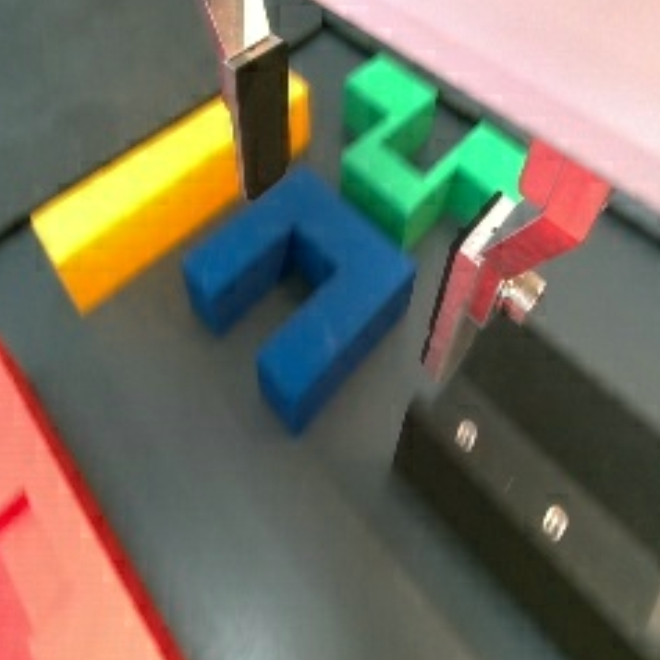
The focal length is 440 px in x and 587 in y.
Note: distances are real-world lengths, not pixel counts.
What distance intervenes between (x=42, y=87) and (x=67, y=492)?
248mm

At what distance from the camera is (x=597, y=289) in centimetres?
29.6

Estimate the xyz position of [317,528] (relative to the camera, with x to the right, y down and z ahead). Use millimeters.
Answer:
(-6, 74, 215)

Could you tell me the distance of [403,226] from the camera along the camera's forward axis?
0.945 feet

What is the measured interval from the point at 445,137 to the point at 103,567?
33.6 cm

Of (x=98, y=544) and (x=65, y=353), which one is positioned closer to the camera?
(x=98, y=544)

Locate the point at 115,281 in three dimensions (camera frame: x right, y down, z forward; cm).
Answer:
(-14.0, -2.4, 27.8)

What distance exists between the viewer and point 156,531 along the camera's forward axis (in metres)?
0.211

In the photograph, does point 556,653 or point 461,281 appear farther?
point 556,653

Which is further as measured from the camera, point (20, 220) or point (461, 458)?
point (20, 220)

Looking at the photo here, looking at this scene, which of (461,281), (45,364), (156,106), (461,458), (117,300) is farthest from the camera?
(156,106)

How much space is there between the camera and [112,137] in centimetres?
33.0

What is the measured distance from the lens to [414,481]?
220mm

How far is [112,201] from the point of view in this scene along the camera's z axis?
26.5cm

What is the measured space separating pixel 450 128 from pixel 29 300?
1.095 feet

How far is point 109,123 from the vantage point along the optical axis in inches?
12.95

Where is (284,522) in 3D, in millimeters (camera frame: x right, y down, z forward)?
(-23, 72, 215)

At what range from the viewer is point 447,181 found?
0.306 metres

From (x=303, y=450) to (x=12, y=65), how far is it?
28.3 centimetres

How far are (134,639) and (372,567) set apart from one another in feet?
0.358

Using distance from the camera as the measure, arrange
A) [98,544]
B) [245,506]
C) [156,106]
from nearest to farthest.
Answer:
[98,544] < [245,506] < [156,106]

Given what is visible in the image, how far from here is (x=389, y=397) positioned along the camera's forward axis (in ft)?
0.824

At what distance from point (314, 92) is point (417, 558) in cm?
30.9
